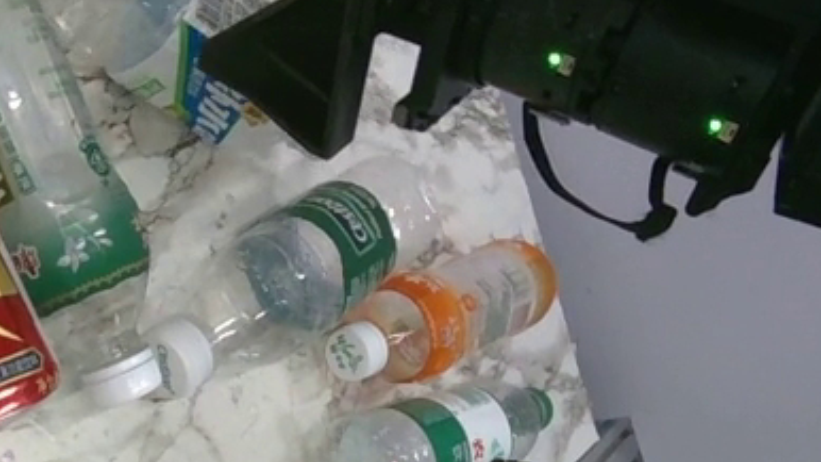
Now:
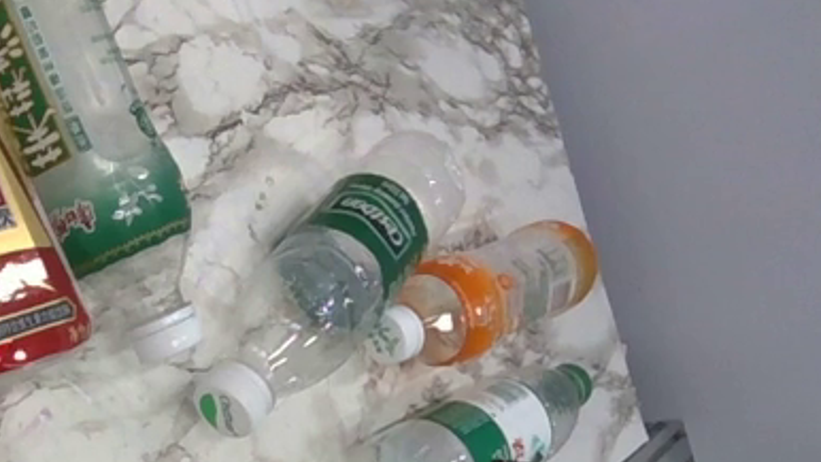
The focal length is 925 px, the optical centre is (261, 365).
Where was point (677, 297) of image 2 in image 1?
[625, 297]
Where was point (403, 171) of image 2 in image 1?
[363, 178]
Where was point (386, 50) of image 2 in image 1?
hidden
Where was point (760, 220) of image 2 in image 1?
[706, 223]
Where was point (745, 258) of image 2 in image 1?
[691, 260]
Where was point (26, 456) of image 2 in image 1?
out of view
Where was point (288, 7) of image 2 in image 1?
hidden
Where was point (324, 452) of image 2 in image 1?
out of view
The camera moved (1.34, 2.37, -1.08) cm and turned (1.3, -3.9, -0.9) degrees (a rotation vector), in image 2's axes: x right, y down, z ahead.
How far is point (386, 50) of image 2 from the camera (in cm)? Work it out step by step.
Match in image 1: hidden, so can't triangulate
Depth ≈ 60.9 cm
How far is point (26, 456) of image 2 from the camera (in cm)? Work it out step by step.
Match in image 1: out of view, so can't triangulate
Depth ≈ 37.8 cm
